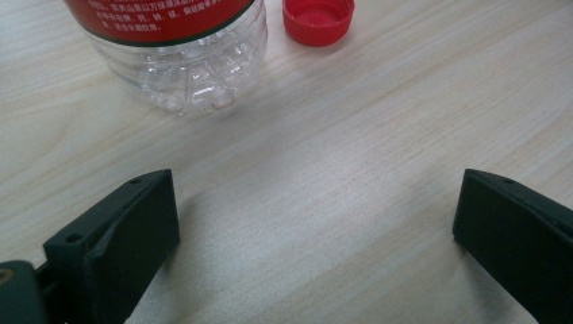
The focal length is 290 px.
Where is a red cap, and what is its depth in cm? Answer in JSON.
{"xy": [320, 16], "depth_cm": 14.5}
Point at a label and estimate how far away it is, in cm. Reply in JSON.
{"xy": [134, 23], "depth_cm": 7.8}
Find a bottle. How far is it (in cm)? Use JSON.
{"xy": [181, 46], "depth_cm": 8.7}
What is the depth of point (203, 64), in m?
0.097
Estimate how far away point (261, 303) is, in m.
0.089
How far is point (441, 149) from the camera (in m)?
0.113
